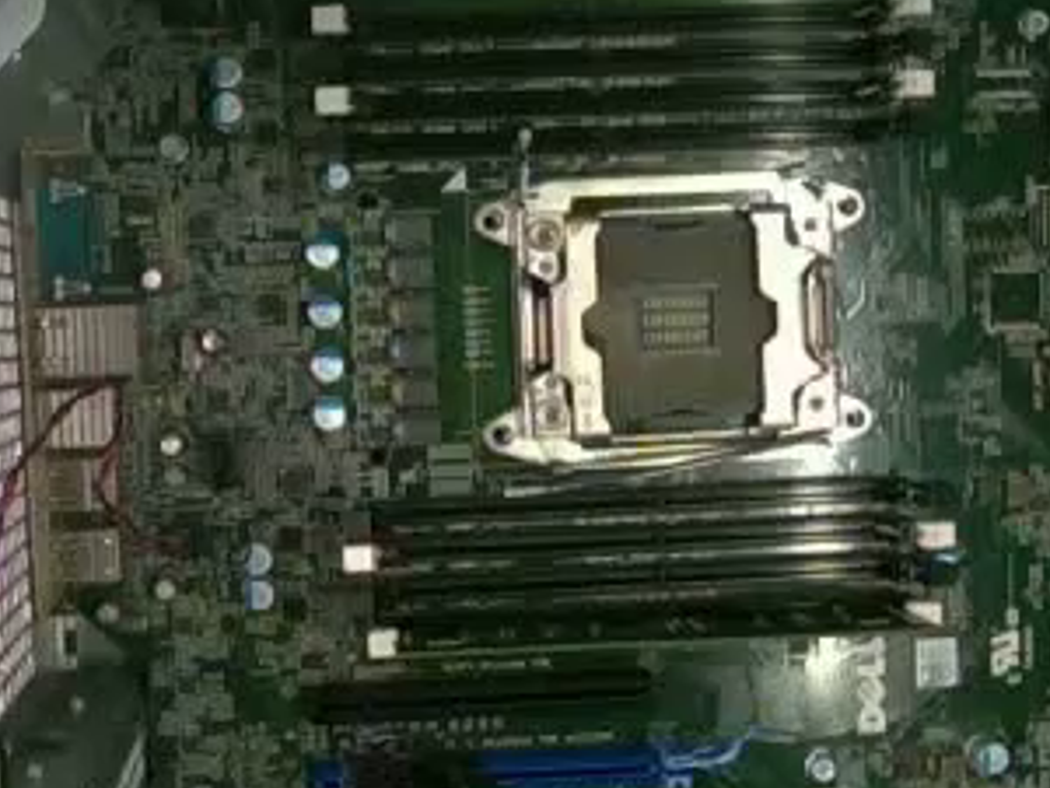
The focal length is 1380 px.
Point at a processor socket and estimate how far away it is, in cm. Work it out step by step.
Location: (673, 330)
Endpoints: (515, 323), (830, 312)
Apparent size = √((830 - 515)² + (323 - 312)²) = 315 px
Real size ≈ 8.2 cm
Distance = focal length · real size / apparent size = 1380 · 8.2 / 315 = 35.9 cm
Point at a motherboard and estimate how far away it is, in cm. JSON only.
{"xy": [624, 394], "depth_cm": 35.9}
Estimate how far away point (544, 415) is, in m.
0.36
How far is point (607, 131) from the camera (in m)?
0.36
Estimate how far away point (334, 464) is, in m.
0.36
